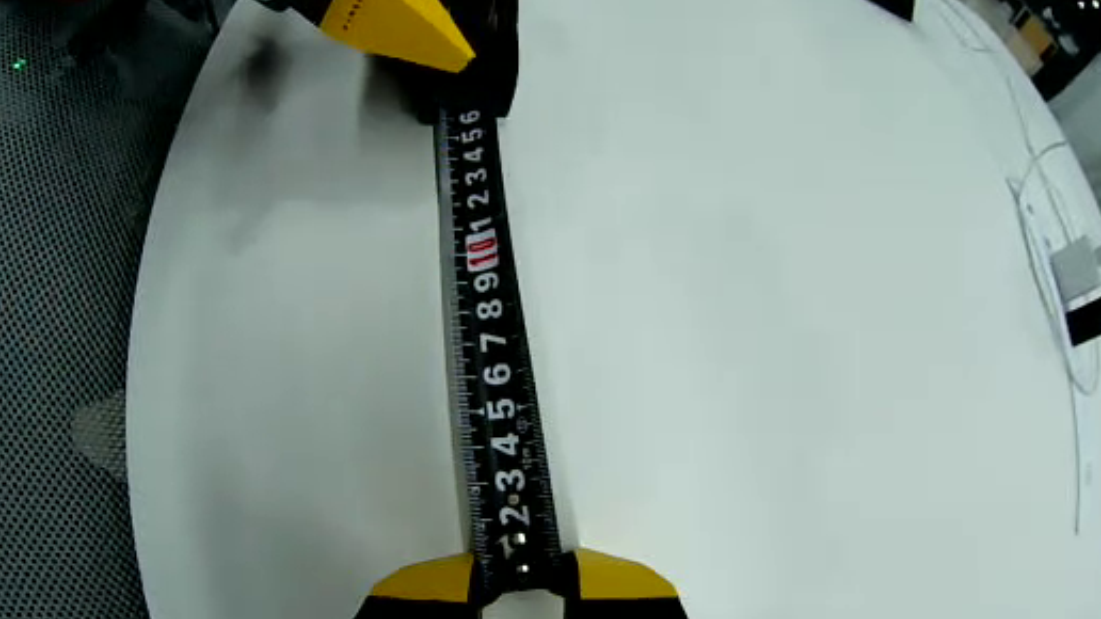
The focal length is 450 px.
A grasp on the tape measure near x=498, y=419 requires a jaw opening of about 22 millimeters.
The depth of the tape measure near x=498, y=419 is 117 millimeters.
